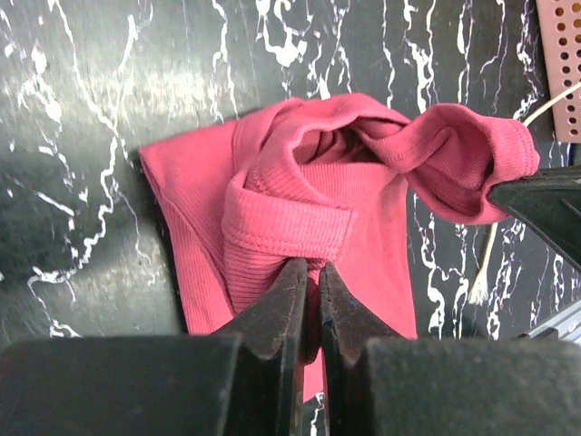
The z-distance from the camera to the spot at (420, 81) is 12.5 in.
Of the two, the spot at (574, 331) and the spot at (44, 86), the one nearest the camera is the spot at (44, 86).
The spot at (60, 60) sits 7.5 in from the camera.
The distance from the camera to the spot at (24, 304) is 7.8 in.
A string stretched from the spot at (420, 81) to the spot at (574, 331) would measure 19.9 in.
